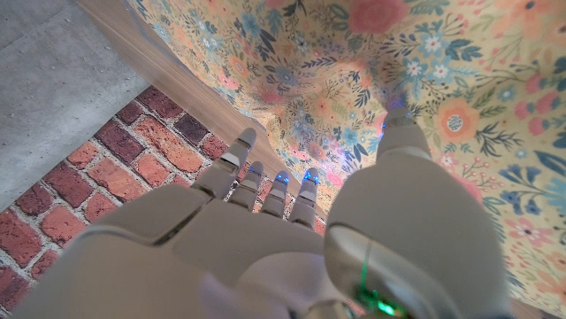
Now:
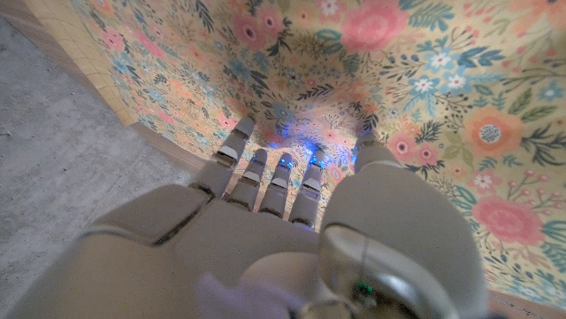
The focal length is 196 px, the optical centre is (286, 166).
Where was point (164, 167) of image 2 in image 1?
[104, 55]
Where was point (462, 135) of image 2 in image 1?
moved
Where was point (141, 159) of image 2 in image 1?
[63, 23]
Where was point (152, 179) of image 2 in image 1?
[82, 64]
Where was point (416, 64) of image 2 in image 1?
moved
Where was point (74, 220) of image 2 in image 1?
out of view
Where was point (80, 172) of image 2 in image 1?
out of view
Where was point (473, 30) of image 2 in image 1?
moved
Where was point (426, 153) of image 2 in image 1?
out of view
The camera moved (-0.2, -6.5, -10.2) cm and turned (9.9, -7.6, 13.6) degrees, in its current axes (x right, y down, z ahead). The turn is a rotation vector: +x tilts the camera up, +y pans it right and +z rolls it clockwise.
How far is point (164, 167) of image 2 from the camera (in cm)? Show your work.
Same point in image 1: (104, 55)
Lens distortion: small, but non-square pixels can throw off triangulation
Depth ≈ 69.1 cm
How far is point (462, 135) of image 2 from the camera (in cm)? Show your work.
Same point in image 1: it moved, so can't triangulate
Depth ≈ 9.7 cm
